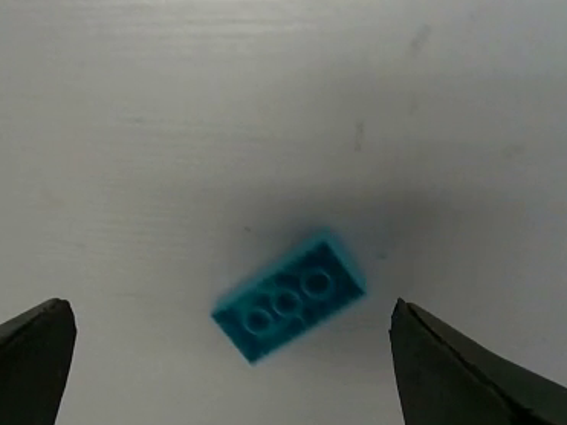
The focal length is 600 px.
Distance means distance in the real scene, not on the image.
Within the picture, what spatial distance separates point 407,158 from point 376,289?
0.062 metres

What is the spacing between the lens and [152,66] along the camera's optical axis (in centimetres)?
26.1

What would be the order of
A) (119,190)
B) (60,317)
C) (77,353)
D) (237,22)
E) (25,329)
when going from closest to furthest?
1. (25,329)
2. (60,317)
3. (237,22)
4. (119,190)
5. (77,353)

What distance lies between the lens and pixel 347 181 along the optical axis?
0.266 metres

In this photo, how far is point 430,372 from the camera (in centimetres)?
11.9

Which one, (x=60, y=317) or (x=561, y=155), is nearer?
(x=60, y=317)

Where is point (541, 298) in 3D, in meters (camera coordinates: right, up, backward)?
(0.116, -0.039, -0.272)

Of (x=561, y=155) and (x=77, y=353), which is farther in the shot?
(x=77, y=353)

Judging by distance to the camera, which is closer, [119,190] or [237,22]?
[237,22]

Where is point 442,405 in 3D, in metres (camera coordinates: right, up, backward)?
(0.029, -0.036, -0.110)

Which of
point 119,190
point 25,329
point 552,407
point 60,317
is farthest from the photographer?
point 119,190

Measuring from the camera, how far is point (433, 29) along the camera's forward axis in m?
0.246

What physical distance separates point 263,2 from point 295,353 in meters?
0.162

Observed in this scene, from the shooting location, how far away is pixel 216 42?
10.07 inches

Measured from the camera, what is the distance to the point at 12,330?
0.376 ft

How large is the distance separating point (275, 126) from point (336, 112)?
2.7 centimetres

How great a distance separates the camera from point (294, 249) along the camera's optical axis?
0.278 metres

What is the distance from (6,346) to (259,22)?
18.3 cm

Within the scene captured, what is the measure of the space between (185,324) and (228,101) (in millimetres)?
111

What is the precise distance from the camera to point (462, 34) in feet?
0.806

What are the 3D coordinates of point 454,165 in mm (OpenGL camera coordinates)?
(73, 20, -260)

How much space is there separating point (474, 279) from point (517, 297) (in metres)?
0.021

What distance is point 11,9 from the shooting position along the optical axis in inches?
10.25
